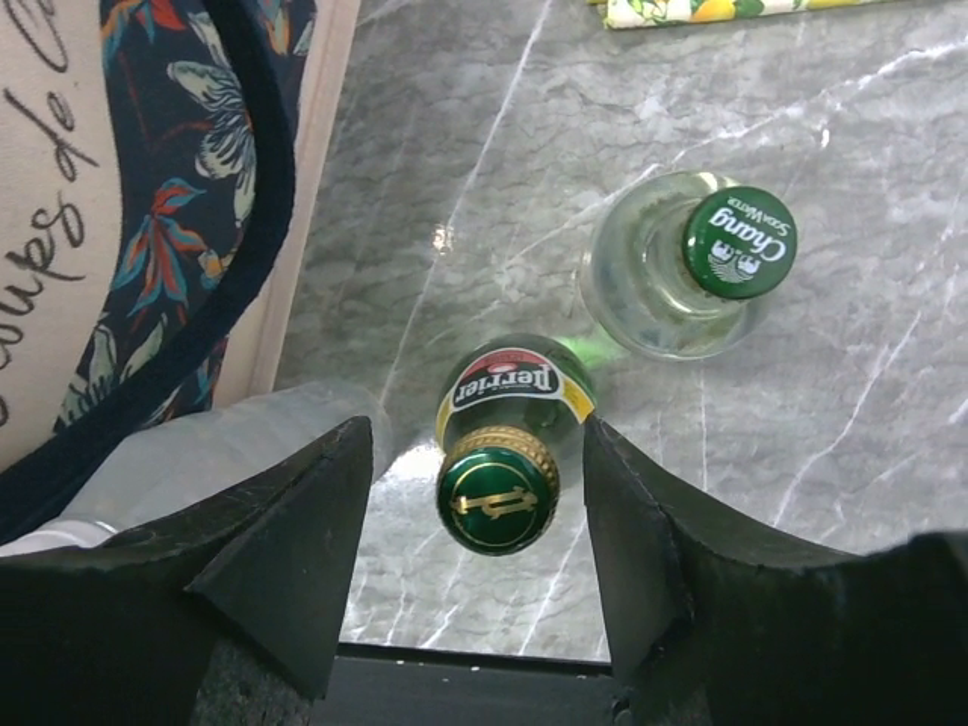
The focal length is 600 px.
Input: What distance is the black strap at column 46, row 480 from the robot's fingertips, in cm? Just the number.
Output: 12.0
